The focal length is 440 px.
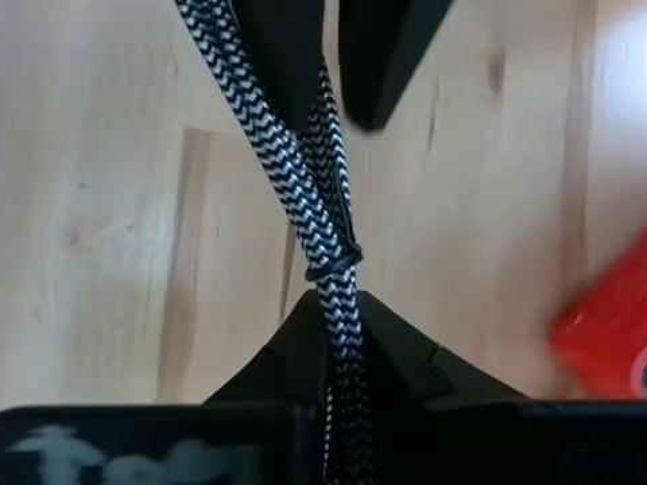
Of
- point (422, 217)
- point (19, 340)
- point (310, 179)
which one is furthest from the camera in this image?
point (422, 217)

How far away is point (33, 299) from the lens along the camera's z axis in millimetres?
148

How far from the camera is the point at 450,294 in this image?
0.180 m

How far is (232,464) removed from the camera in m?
0.035

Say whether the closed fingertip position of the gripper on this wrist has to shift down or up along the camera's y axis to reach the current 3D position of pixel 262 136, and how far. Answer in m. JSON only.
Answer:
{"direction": "up", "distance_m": 0.037}

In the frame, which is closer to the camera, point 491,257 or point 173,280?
point 173,280

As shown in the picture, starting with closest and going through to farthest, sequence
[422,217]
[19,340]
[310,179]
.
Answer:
[310,179], [19,340], [422,217]

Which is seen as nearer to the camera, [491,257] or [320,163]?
[320,163]

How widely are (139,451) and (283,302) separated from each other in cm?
13.2

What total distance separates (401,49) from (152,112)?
0.120 meters

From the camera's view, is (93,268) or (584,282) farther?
(584,282)

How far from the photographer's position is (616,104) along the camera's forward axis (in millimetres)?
201

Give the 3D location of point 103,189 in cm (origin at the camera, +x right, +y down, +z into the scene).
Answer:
(-8.0, -1.9, 15.5)

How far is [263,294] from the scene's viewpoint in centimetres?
16.5

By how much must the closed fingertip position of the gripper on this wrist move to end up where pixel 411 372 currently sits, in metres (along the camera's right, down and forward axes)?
(0.008, 0.002, -0.041)

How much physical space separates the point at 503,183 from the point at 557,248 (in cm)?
3.7

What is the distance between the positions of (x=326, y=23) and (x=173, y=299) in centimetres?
12.3

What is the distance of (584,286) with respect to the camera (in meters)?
0.193

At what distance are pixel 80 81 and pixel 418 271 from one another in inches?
5.77

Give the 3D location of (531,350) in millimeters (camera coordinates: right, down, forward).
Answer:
(87, 45, 186)

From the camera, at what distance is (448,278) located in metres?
0.181

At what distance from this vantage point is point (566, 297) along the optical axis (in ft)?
0.627

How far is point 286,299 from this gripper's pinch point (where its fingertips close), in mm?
60

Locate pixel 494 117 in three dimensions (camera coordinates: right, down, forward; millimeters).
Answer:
(72, -53, 188)

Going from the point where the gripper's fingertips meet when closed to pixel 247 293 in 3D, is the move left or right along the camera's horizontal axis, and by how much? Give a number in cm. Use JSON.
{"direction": "left", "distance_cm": 3.4}

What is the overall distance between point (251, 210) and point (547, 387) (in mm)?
143

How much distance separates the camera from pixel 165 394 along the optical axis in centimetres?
15.6
